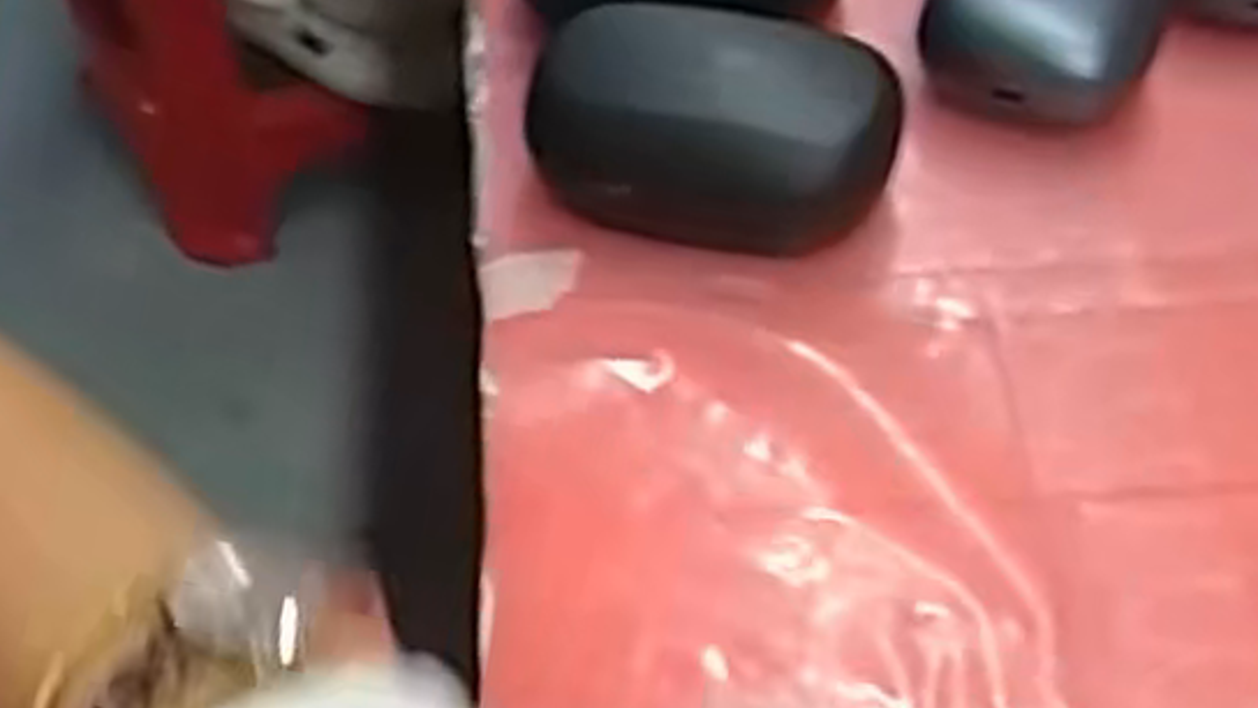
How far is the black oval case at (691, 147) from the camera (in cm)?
40.9
